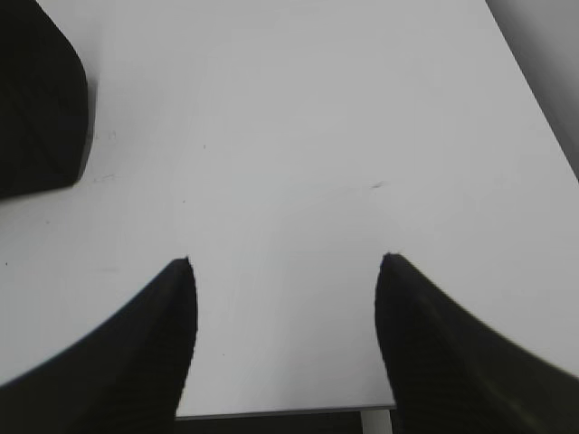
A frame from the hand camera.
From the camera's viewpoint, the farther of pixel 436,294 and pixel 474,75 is pixel 474,75.
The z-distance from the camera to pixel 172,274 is 105 mm.
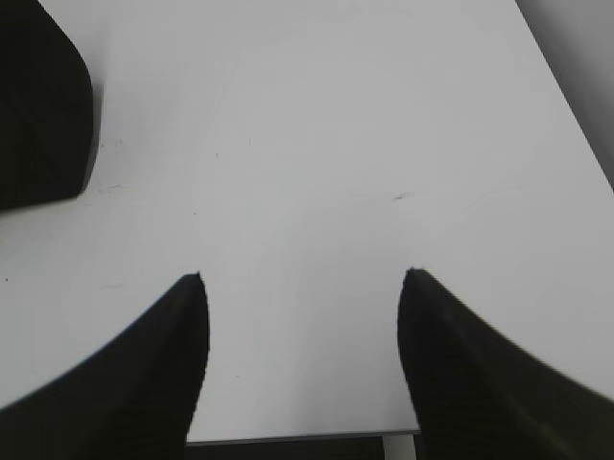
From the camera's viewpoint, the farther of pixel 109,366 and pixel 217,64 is pixel 217,64.
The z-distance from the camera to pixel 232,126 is 448 mm.
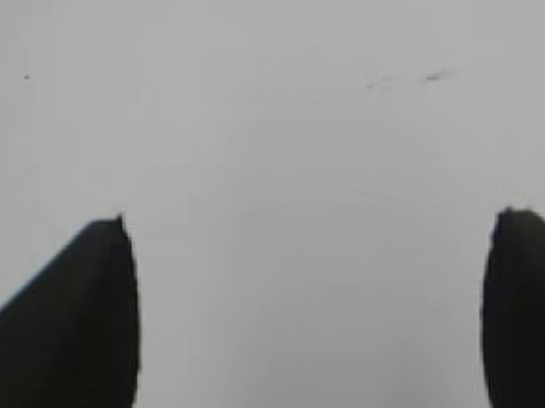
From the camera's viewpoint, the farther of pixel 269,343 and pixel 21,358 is pixel 269,343.
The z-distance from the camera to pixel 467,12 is 409 mm.
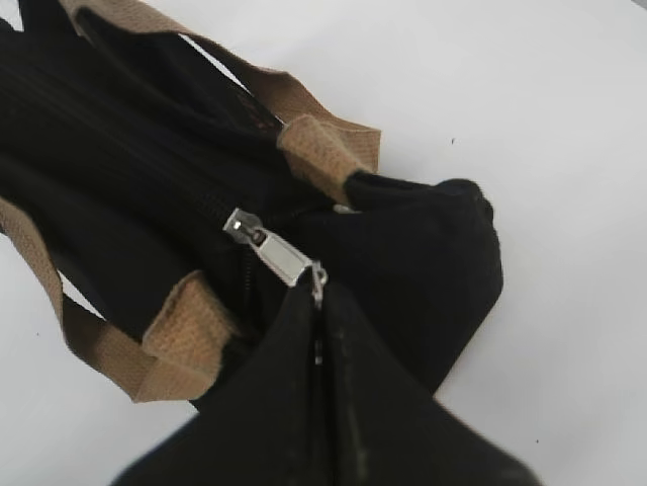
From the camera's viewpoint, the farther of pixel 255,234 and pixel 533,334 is pixel 533,334.
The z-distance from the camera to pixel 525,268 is 302 mm.
